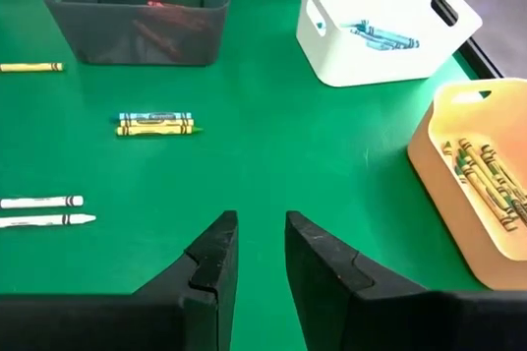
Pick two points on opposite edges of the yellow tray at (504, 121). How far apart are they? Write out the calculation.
Physical span ~ 19.7 cm
Edges: (480, 81), (480, 280)
Span in pixels = 280 - 81 = 199 px
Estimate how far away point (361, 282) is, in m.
0.063
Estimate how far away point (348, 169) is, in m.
0.344
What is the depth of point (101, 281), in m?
0.259
